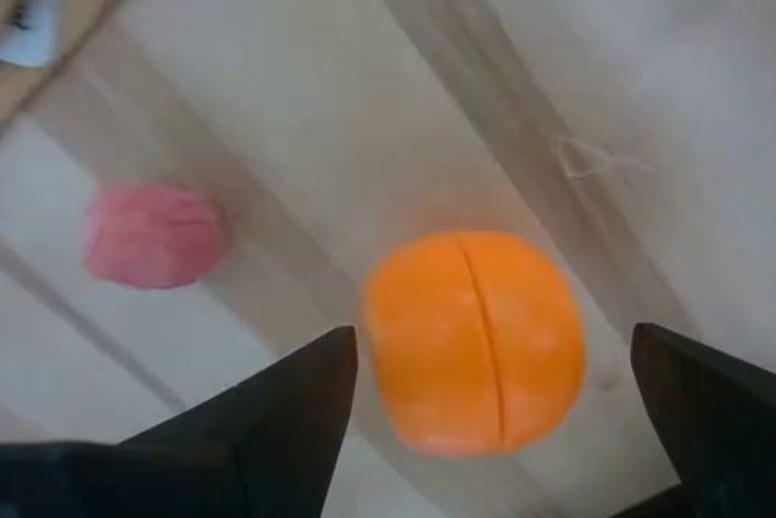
Q1. Which side of the toy orange at <470, 310> needs a block so the pink ridged ball can't slide sideways into it, right or left, from the camera's view? Return JSON.
A1. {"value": "left"}

Q2. A curtain is lowered over the photo from its top edge. Which of the pink ridged ball or the toy orange at <470, 310> gets covered first? Return JSON.
A2. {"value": "the pink ridged ball"}

Q3. Working left-to-right across the frame, which of the pink ridged ball and the toy orange at <470, 310> gets handled last, the toy orange at <470, 310> or the pink ridged ball? Return JSON.
A3. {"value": "the toy orange"}

